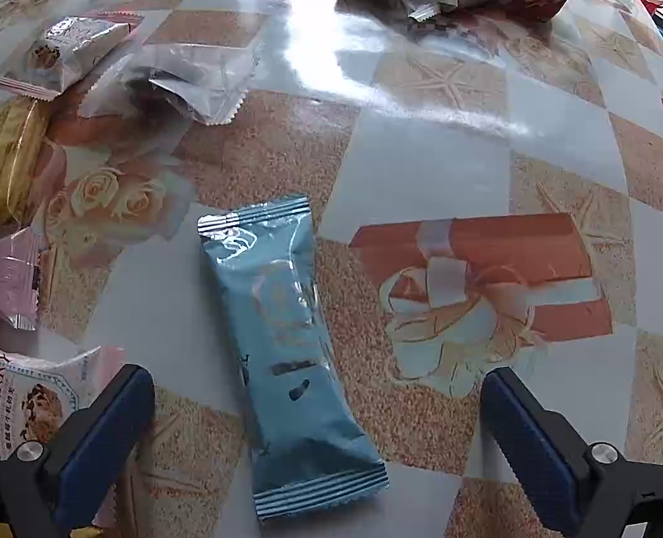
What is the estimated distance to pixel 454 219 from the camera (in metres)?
0.135

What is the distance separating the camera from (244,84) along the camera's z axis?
0.143 metres

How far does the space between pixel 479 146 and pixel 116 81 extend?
16.0 cm

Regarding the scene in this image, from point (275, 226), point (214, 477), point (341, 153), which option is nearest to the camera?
point (214, 477)

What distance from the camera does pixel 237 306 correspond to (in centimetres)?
10.8

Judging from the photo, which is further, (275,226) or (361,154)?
(361,154)

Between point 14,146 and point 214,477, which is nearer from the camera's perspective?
point 214,477

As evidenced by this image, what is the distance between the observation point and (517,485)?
0.101 meters

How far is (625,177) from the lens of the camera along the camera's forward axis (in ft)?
0.486

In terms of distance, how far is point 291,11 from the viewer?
0.184m

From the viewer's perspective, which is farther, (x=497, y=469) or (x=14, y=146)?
(x=14, y=146)

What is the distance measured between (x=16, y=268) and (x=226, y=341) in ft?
0.280

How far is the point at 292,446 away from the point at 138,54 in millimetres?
167

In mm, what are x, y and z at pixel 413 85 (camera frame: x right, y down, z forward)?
(38, -83, 162)

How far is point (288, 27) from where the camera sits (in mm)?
178

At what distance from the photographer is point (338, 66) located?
165 millimetres

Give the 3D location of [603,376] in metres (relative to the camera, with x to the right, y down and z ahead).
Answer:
(0.099, 0.040, 0.114)

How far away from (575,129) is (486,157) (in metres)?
0.063

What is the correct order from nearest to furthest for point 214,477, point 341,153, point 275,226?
point 214,477
point 275,226
point 341,153

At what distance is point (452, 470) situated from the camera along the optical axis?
0.104 meters

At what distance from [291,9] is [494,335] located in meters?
0.196

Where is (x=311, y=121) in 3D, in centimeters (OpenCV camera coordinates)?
(-0.8, -6.0, 15.1)

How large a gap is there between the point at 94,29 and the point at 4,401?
194 millimetres
